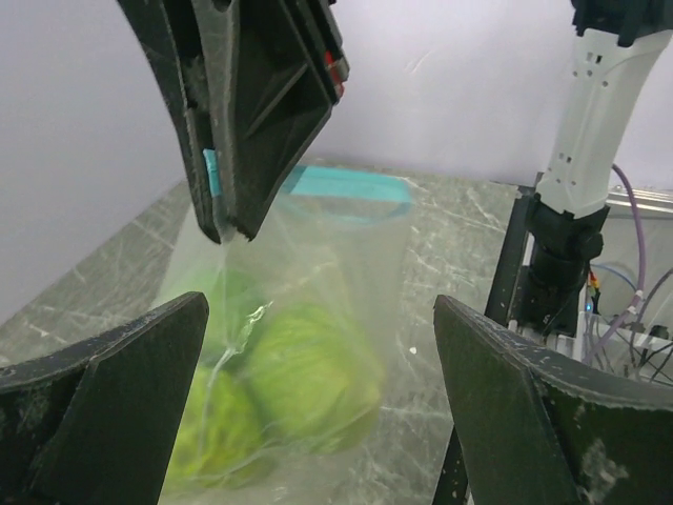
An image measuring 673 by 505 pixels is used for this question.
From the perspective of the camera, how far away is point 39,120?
0.645 m

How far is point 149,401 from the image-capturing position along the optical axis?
0.106 meters

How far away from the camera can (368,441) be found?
0.457m

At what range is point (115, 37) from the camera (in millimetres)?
721

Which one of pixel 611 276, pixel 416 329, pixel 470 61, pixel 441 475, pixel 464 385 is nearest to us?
pixel 464 385

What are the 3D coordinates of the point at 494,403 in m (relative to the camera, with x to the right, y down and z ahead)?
(0.038, 0.035, 0.097)

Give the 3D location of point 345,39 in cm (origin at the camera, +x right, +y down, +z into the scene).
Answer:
(1.9, -41.9, 79.4)

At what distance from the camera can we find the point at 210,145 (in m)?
0.153

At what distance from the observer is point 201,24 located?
14.0 centimetres

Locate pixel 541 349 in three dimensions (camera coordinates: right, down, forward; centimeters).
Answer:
(4.8, 2.2, 9.5)

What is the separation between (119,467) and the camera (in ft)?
0.302

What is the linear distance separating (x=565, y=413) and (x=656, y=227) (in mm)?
857

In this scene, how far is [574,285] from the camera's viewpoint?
54.6 centimetres

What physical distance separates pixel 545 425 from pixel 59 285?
2.724ft

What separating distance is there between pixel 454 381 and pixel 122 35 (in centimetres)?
85.7

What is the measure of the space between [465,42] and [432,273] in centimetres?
40.9

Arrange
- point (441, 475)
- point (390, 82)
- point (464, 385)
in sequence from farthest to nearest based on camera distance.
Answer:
point (390, 82) > point (441, 475) > point (464, 385)

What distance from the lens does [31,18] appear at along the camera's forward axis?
60.0 cm

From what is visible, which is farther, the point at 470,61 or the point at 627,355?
the point at 627,355

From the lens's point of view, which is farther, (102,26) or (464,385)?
(102,26)

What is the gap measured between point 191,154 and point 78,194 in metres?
0.718

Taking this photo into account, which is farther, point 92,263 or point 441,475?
point 92,263

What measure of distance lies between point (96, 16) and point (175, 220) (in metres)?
0.370
